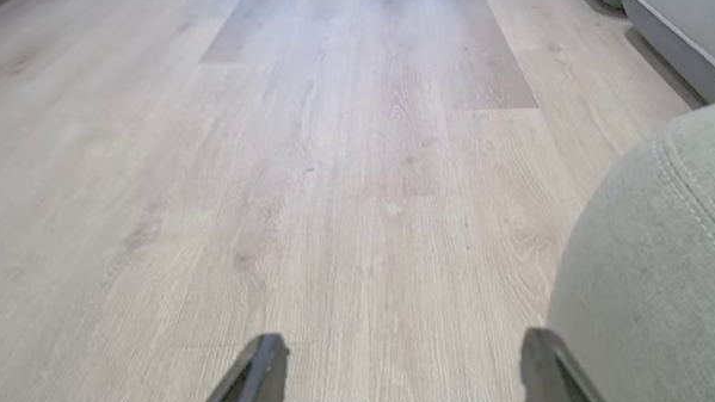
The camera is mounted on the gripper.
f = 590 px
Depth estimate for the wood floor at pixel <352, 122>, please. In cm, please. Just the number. 117.9
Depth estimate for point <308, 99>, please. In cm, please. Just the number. 128.5
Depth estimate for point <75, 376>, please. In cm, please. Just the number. 67.5
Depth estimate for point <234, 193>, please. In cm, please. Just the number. 98.1
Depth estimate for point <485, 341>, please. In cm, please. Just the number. 66.5
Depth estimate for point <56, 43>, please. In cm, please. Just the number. 170.2
